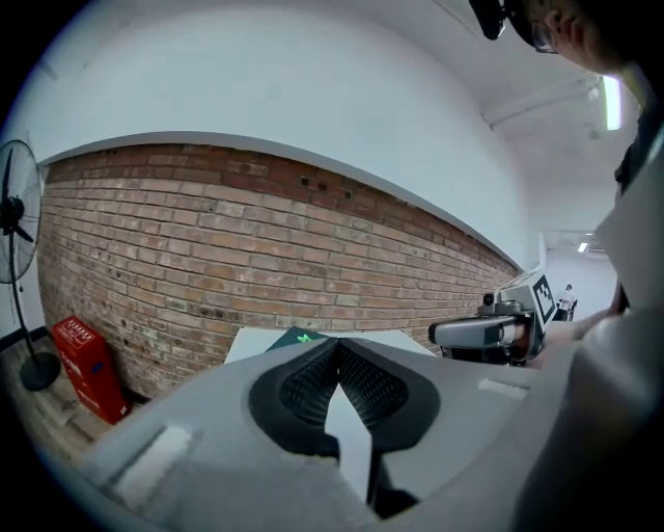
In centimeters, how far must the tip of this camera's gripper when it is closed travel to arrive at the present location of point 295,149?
56.9

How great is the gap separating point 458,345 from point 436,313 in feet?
3.27

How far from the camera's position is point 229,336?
552mm

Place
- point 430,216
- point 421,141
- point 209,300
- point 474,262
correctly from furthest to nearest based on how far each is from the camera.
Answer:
point 474,262
point 430,216
point 421,141
point 209,300

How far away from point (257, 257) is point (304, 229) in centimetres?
21.3

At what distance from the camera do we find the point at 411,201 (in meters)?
0.68

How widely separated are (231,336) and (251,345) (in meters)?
0.16

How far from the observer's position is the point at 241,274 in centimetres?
55.3

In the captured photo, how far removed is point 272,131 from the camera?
406 millimetres

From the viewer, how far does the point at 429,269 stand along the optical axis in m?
0.85

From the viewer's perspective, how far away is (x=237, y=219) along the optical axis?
0.53 metres

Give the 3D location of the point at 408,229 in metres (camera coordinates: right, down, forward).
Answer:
(0.396, -0.182, 0.772)

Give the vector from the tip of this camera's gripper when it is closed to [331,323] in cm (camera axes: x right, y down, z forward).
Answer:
(-1.6, 22.0, 57.7)

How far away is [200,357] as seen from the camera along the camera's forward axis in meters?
0.51

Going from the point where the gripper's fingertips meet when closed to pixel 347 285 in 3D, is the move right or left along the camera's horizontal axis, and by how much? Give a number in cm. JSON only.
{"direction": "right", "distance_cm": 5.4}

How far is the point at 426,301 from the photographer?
2.864 ft

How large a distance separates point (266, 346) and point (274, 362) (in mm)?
534

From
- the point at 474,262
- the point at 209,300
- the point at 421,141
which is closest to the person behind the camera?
the point at 209,300

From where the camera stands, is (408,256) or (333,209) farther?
(408,256)

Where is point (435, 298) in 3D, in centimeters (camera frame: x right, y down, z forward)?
(65.9, 22.7, 89.8)

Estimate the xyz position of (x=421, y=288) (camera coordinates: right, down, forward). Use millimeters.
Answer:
(520, 146, 845)

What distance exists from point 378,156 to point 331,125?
21.1 cm

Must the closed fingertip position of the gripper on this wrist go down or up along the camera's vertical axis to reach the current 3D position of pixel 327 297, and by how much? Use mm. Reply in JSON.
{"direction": "down", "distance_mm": 95}

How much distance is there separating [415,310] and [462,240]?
0.64 meters

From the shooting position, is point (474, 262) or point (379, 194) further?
point (474, 262)

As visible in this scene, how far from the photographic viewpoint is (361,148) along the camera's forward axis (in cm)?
50.4

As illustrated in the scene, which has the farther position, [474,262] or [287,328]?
[474,262]
